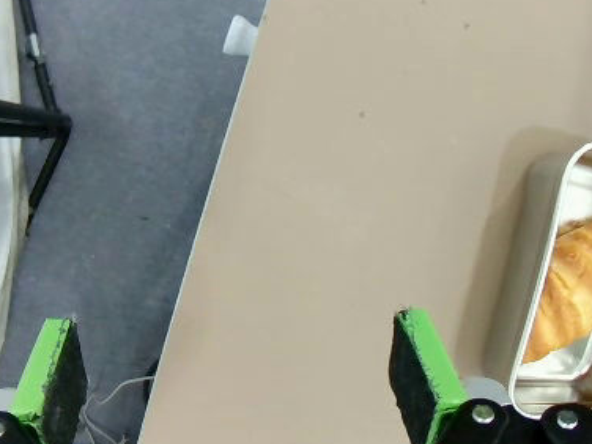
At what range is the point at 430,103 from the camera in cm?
35.3

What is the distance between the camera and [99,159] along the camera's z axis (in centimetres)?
114.8

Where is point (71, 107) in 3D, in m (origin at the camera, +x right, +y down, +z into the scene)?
(-0.472, -0.236, 1.121)

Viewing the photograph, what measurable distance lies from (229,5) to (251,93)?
893 millimetres

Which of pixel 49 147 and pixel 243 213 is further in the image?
pixel 49 147

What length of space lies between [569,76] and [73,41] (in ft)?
3.363

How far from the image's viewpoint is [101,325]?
1.207 meters

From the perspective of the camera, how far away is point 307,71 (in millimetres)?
335

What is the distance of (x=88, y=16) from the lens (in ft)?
3.588

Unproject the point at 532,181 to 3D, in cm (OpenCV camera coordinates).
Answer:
(16.4, -2.5, 37.1)

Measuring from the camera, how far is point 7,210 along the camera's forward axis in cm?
107.1

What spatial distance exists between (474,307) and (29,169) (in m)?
1.020

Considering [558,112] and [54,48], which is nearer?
[558,112]

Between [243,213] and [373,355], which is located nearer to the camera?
[243,213]

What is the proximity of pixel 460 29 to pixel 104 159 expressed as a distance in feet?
3.117

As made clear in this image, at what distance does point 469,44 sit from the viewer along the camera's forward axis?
352 millimetres

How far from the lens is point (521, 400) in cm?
39.9
